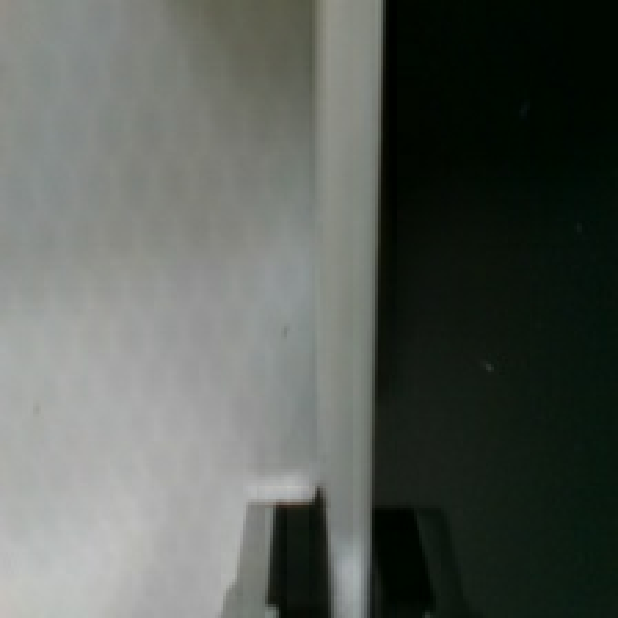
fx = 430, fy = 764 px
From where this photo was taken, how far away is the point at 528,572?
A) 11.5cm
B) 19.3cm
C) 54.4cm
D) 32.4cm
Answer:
A)
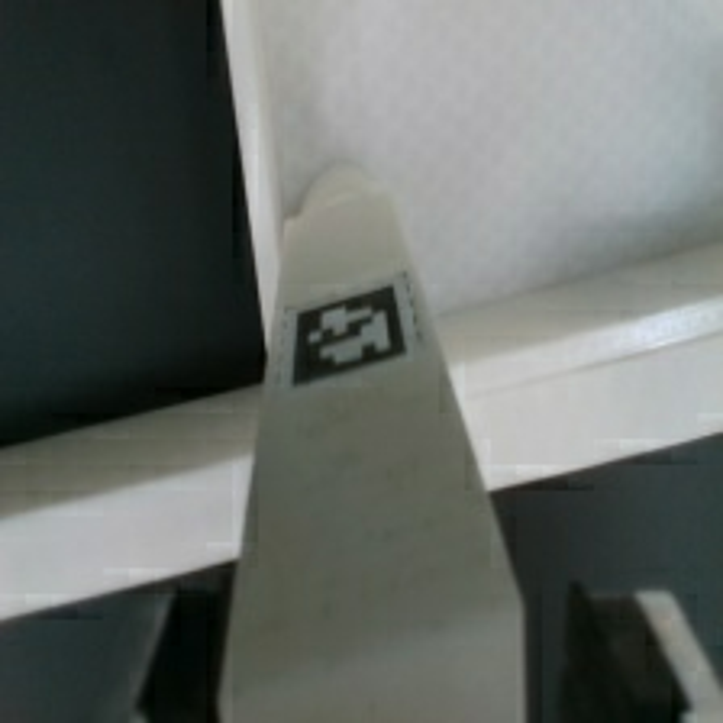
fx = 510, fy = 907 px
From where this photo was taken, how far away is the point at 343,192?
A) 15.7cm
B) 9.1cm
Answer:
A)
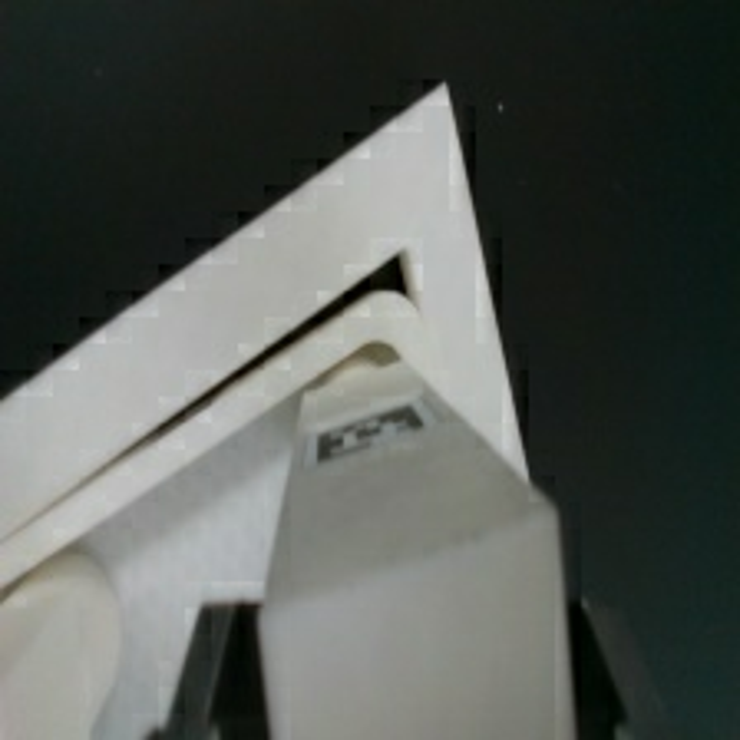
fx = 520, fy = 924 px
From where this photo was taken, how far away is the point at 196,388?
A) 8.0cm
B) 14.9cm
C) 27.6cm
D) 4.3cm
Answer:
B)
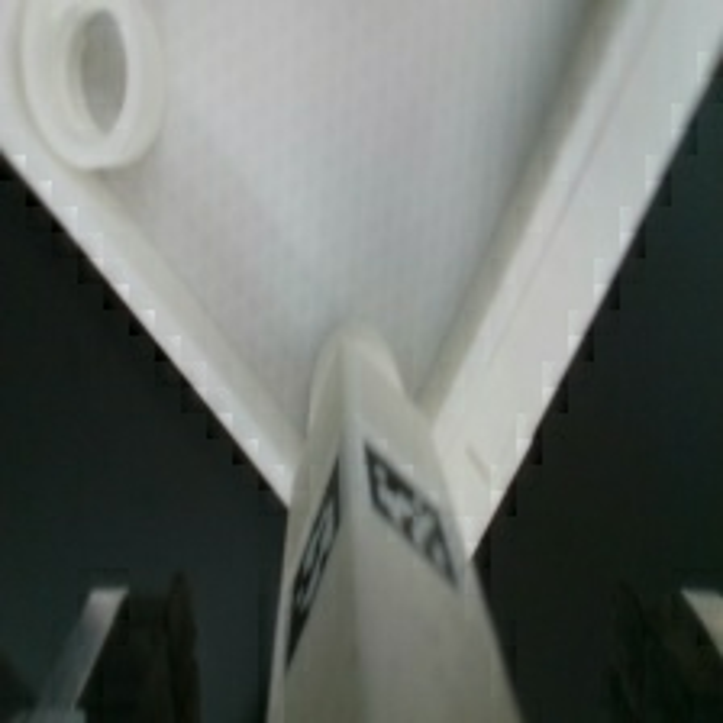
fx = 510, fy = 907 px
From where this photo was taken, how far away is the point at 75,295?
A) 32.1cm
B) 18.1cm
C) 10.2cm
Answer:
B)
